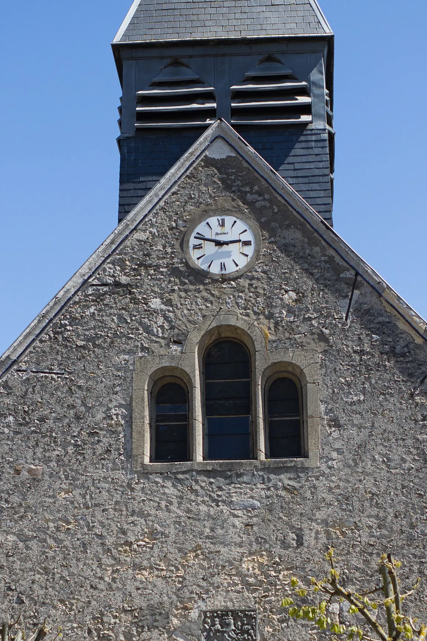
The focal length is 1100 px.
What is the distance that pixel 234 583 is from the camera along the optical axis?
10116mm

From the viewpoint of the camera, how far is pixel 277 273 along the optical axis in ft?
37.2

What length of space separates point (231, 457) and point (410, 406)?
1.83 meters

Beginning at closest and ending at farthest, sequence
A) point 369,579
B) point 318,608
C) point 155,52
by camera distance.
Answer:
point 318,608
point 369,579
point 155,52

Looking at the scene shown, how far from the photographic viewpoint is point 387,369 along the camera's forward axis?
1076cm

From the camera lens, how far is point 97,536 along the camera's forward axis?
1037 cm

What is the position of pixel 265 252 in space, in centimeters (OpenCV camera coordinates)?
(54, -70, 1144)

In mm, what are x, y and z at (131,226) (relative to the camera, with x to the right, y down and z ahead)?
(-860, -983, 11692)

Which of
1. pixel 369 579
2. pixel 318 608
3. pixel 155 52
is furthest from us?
pixel 155 52

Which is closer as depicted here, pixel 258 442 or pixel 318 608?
pixel 318 608

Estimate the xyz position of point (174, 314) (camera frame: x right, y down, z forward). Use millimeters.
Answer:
(-395, -58, 11259)

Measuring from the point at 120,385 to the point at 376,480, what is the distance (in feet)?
8.81

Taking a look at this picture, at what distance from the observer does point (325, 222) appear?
468 inches

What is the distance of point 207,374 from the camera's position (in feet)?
36.8

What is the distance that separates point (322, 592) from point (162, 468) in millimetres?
1939

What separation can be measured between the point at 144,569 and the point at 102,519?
24.9 inches

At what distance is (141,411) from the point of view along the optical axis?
1080cm

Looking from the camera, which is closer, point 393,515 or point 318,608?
point 318,608

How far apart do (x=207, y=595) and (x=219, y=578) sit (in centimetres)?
19

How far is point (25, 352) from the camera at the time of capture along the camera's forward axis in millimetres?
11146

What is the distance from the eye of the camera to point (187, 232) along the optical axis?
458 inches

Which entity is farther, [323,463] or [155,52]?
[155,52]

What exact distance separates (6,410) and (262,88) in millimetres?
6028
